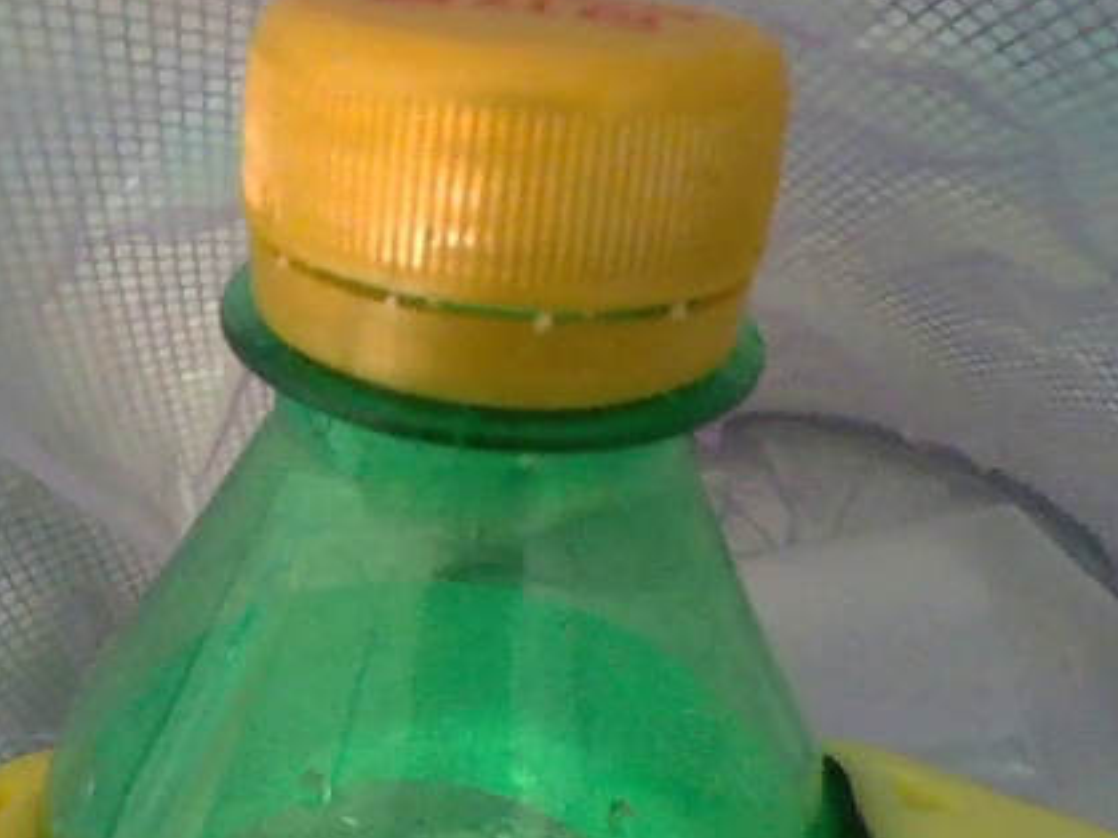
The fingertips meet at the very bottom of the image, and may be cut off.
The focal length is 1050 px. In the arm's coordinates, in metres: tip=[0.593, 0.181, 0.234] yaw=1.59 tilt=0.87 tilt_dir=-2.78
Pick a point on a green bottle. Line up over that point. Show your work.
Green bottle: at (441, 764)
Spot straight below the gripper: (442, 810)
Gap right in the image ≈ 0.013 m
Gap up in the image ≈ 0.004 m
Image right, in the arm's axes = (cos(yaw), sin(yaw)) = (cos(1.59), sin(1.59)) = (-0.019, 1.000)
Image up, in the arm's axes = (-sin(yaw), cos(yaw)) = (-1.000, -0.019)
Move = gap right * image right + gap up * image up = 0.013 * (-0.019, 1.000) + 0.004 * (-1.000, -0.019) = (-0.004, 0.013) m
Goal = tip + move = (0.593, 0.181) + (-0.004, 0.013) = (0.589, 0.194) m
Distance to move = sqrt((-0.004)^2 + 0.013^2) = 0.014 m
Lined up before the move (within 0.02 m)? 0.014 < 0.02, so yes
